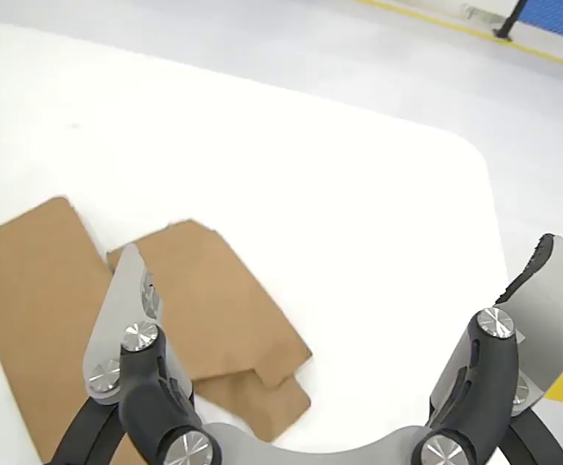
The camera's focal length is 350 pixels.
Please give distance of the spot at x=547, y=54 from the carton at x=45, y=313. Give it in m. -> Approximately 2.88 metres.
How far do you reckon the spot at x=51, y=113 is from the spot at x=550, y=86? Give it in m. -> Looks like 2.38 metres.
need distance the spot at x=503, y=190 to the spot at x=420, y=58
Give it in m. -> They're about 1.00 metres apart.
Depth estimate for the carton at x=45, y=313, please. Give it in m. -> 0.26 metres.
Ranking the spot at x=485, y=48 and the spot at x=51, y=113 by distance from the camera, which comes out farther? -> The spot at x=485, y=48, it's more distant.
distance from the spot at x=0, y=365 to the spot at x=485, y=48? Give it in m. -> The distance is about 2.58 metres.
